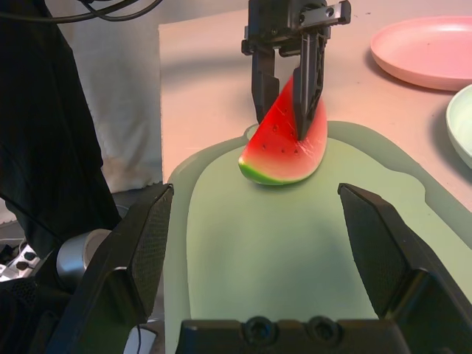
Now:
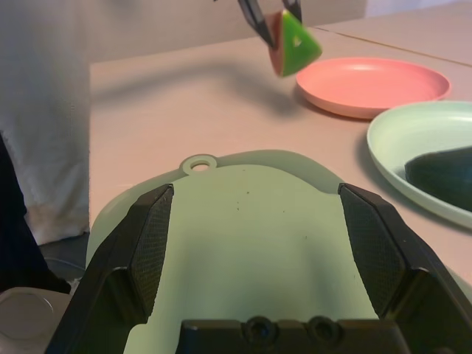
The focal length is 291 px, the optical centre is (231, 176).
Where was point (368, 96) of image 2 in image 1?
[455, 63]
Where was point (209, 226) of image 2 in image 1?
[271, 192]
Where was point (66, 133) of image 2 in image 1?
[134, 92]
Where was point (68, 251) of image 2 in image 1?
[134, 201]
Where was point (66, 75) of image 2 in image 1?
[135, 36]
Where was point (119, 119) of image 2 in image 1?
[187, 83]
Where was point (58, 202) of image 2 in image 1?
[126, 156]
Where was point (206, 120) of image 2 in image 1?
hidden
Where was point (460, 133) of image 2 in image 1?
out of view
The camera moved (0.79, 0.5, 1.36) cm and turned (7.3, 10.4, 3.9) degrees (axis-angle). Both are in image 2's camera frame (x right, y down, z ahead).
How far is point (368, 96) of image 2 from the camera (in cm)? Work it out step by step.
In image 1: (455, 63)
Lens distortion: small
Corrected for the turn = (455, 63) rotated by (-7.3, -10.4, -3.9) degrees = (368, 102)
Disparity in y = 102 - 96 = 6 px, too small to triangulate
Depth by eye ~ 38.0 cm
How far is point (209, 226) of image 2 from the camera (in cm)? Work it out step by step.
In image 1: (271, 192)
Lens distortion: small
Corrected for the turn = (271, 192) rotated by (-7.3, -10.4, -3.9) degrees = (220, 228)
Disparity in x = 220 - 209 = 11 px
Pixels from centre = 220 - 231 = -11 px
Depth = (focal length * move right - pixels from centre * move ahead) / disparity = (291 * 0.79 - (-11) * 1.36) / 11 = (229.89 - (-14.96)) / 11 = 244.85 / 11 = 22.3 cm
